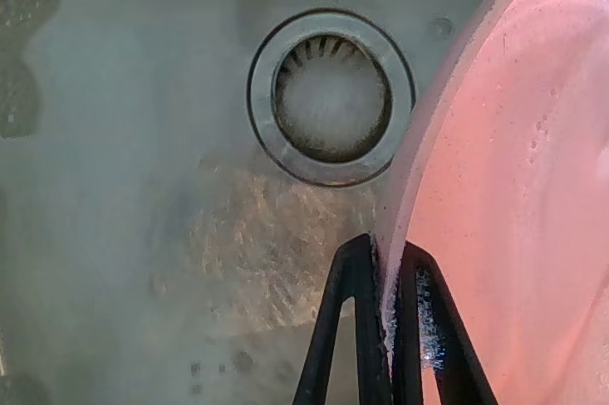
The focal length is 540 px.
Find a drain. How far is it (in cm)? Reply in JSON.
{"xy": [331, 97], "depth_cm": 36.7}
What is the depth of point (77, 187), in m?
0.33
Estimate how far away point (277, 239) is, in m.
0.37
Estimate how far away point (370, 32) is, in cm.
36.7
